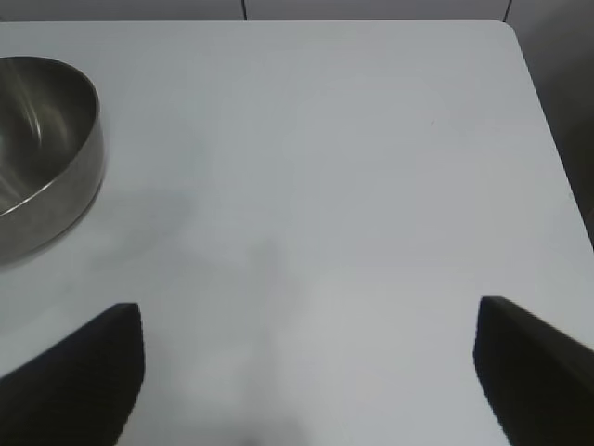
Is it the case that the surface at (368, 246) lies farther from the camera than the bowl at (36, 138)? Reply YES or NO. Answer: NO
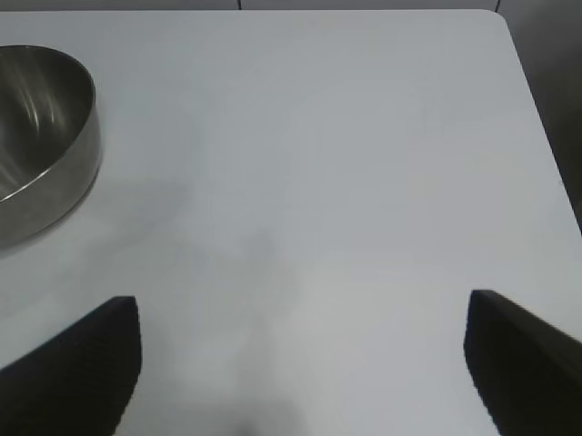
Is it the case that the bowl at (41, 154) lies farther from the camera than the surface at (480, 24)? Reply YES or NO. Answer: NO
